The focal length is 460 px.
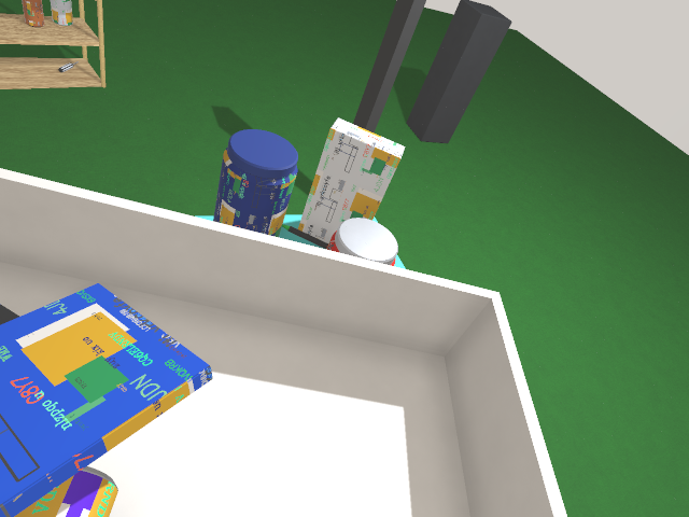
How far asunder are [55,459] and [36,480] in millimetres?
14

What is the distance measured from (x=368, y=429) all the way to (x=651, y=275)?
96.32 inches

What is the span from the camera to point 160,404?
0.303m

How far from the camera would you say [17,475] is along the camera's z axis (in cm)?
25.3

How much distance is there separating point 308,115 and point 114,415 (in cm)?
230.4

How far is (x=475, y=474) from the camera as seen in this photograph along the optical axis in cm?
45.3

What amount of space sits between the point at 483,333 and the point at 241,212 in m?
0.308

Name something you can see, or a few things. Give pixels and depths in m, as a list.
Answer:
- box [349, 179]: 0.588 m
- jar [256, 181]: 0.507 m

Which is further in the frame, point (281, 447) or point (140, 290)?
point (140, 290)

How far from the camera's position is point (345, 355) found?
53.3cm

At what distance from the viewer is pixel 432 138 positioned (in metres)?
2.637

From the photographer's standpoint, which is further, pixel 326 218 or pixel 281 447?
pixel 326 218

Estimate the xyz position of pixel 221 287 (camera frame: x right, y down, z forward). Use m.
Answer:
(-0.135, 0.031, 0.500)

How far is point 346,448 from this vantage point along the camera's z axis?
1.491ft

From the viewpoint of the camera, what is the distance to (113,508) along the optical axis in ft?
1.183

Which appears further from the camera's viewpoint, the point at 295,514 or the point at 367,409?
the point at 367,409

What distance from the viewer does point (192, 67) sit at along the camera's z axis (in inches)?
94.79

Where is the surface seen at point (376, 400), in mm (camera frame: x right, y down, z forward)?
(35, 156, 504)
